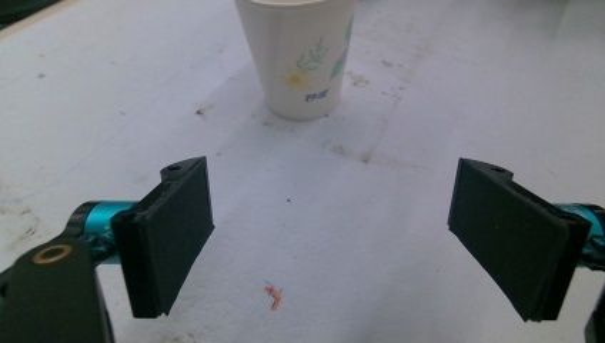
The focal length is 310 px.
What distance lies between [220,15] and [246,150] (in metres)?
0.18

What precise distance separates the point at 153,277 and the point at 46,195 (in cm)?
16.3

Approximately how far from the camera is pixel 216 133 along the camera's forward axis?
0.674 ft

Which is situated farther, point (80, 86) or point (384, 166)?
point (80, 86)

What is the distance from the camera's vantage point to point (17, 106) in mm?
234

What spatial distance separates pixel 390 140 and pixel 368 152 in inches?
0.67

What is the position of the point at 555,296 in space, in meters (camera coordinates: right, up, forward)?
(0.056, -0.028, 0.068)

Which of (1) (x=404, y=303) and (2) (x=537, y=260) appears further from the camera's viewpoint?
(1) (x=404, y=303)

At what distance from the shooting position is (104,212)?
0.08 meters

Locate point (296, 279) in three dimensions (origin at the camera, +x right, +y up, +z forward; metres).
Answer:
(-0.003, -0.050, 0.145)

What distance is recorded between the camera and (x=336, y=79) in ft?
0.62

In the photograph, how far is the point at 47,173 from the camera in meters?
0.19

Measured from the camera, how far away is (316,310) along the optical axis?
0.14m

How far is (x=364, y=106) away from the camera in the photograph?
21.4 centimetres

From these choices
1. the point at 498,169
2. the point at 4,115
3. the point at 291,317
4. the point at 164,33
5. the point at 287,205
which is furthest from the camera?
the point at 164,33

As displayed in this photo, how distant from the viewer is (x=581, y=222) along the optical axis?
0.209 ft

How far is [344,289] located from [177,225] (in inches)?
3.48
